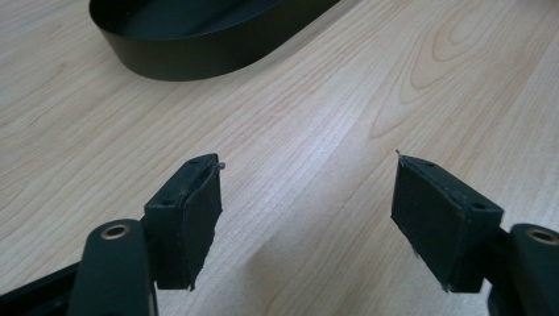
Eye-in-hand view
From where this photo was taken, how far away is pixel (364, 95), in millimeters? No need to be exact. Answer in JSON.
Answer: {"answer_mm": 168}
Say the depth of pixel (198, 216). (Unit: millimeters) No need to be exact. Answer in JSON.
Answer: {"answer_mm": 79}
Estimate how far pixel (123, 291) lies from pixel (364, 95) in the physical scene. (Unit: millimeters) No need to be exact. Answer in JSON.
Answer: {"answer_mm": 153}
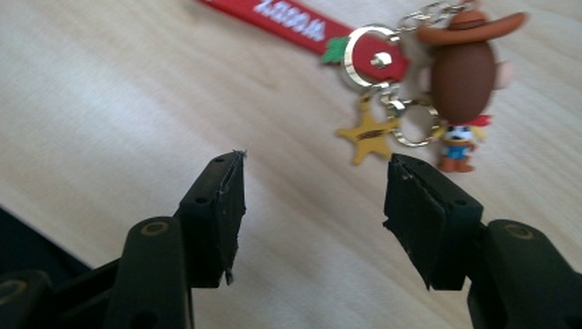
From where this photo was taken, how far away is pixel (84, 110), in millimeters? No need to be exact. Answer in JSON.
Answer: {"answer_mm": 147}
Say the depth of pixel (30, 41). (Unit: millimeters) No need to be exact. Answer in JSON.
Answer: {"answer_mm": 143}
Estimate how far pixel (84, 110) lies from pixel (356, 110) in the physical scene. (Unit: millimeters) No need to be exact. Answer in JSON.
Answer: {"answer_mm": 135}
